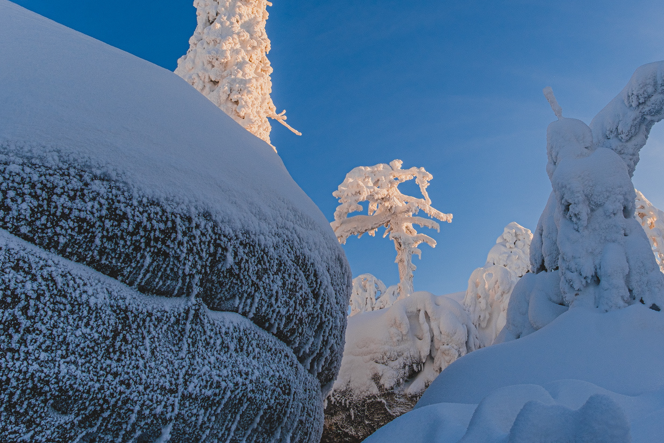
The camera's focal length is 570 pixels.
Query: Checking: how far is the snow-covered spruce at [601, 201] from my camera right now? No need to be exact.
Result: 453 centimeters, roughly.
